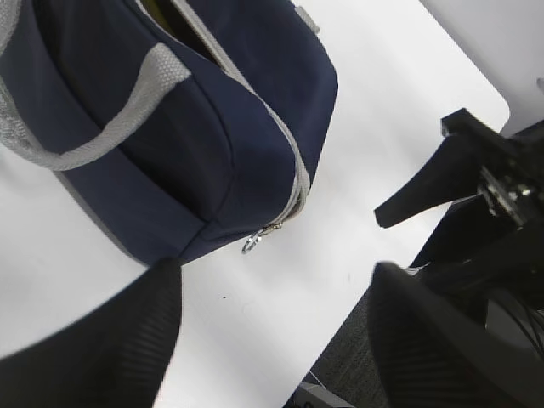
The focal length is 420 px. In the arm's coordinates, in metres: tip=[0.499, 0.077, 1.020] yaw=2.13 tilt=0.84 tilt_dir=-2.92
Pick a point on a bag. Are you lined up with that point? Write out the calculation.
Bag: at (191, 166)
Where the gripper would land, going straight down: (168, 344)
Error right in the image ≈ -0.018 m, ignoring height (the point only appears right of the landing spot because of the viewpoint)
Error up in the image ≈ 0.079 m
Image right, in the arm's axes = (cos(yaw), sin(yaw)) = (cos(2.13), sin(2.13)) = (-0.531, 0.848)
Image up, in the arm's axes = (-sin(yaw), cos(yaw)) = (-0.848, -0.531)
Move = error right × image right + error up × image up = -0.018 × (-0.531, 0.848) + 0.079 × (-0.848, -0.531) = (-0.057, -0.057) m
Goal = tip + move = (0.499, 0.077) + (-0.057, -0.057) = (0.442, 0.020) m
Distance to move = √((-0.057)² + (-0.057)²) = 0.081 m
Lined up (within 0.02 m)? 0.081 ≥ 0.02, so no
